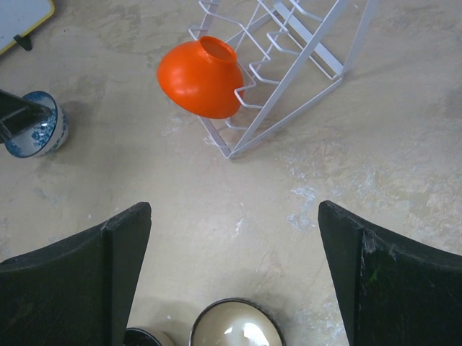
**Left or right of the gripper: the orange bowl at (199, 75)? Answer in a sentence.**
With the gripper as reference, the orange bowl at (199, 75) sits to the left.

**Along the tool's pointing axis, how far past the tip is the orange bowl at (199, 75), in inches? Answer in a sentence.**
The forward distance from the fingertips along the gripper's axis to the orange bowl at (199, 75) is 7.8 in.

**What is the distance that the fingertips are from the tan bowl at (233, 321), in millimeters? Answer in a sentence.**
The straight-line distance between the gripper tips and the tan bowl at (233, 321) is 266 mm.

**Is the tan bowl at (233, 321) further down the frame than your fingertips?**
Yes.

